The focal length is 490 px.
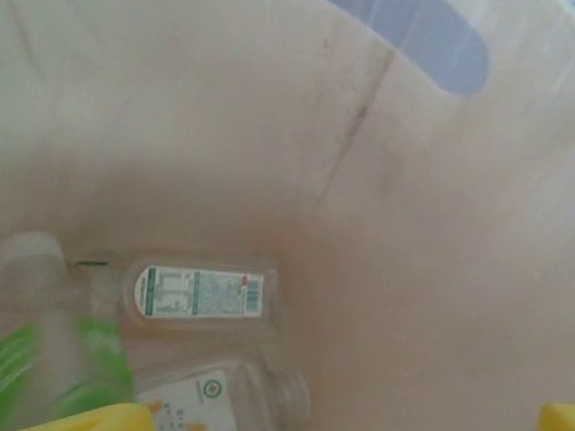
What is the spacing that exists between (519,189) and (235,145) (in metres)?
0.135

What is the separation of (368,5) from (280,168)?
104mm

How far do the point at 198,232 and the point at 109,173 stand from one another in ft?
0.213

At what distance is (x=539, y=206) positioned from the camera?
6.55 inches

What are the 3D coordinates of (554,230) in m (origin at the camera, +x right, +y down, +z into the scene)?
(0.093, 0.005, 0.163)

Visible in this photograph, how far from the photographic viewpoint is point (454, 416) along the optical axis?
8.09 inches

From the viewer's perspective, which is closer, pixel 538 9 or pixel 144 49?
pixel 538 9

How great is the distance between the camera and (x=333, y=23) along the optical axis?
0.184 m

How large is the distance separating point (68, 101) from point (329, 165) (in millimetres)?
117

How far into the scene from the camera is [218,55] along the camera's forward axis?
0.663ft

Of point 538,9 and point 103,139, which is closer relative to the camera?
point 538,9

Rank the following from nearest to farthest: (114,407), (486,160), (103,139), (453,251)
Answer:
1. (114,407)
2. (486,160)
3. (453,251)
4. (103,139)

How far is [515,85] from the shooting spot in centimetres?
16.1

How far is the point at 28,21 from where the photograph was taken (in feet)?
0.577

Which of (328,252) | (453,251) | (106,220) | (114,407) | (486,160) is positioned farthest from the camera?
(328,252)

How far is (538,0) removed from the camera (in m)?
0.143

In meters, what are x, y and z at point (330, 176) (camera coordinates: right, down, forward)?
(0.022, -0.020, 0.252)

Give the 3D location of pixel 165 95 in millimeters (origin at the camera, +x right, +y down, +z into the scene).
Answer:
(-51, -51, 218)

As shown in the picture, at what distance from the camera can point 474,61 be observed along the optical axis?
167 mm

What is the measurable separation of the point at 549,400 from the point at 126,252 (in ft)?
0.740

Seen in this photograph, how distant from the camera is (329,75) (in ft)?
0.670

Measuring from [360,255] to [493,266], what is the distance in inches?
3.39

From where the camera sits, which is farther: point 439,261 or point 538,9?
point 439,261
